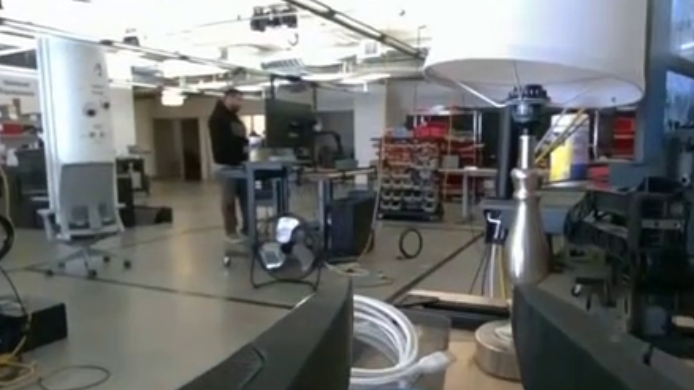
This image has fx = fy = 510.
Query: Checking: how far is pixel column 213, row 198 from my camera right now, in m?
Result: 6.53
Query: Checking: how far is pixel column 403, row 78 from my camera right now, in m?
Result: 5.83
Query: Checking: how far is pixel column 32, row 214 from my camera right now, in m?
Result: 5.84
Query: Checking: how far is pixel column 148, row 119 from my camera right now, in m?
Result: 6.46
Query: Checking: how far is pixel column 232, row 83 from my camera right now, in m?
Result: 6.19
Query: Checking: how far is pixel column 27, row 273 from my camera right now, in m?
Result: 4.62
